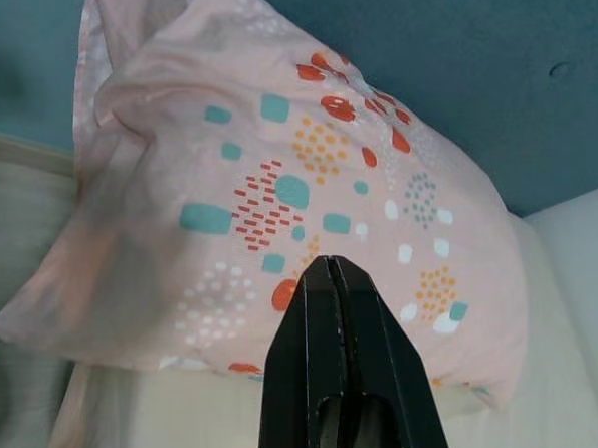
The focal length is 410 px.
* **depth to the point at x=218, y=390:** 0.347 m
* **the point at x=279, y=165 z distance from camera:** 0.304 m
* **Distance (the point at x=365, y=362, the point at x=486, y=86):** 0.502 m
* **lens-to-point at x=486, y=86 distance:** 0.485 m
